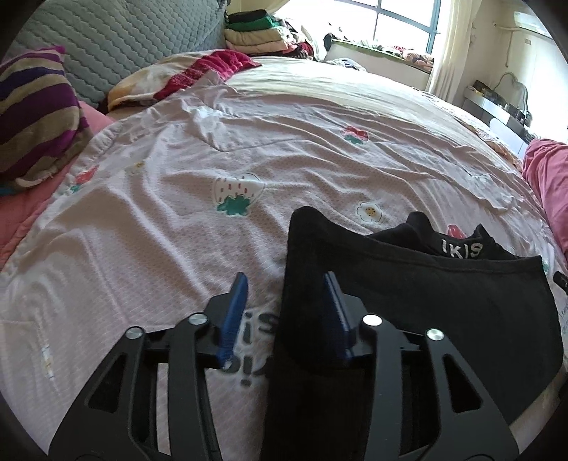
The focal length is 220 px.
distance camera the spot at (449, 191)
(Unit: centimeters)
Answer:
29.1 centimeters
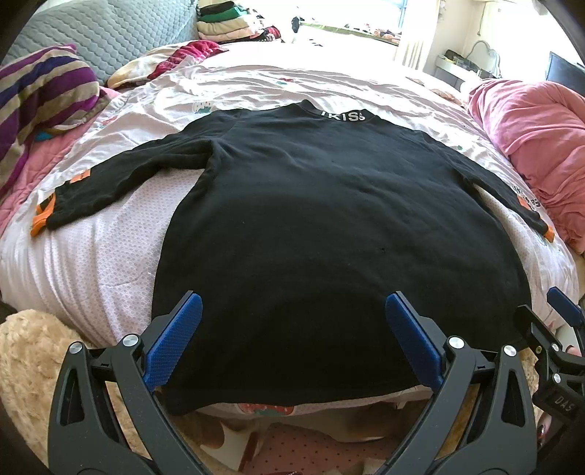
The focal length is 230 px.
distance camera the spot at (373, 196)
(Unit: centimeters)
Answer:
23.7 centimeters
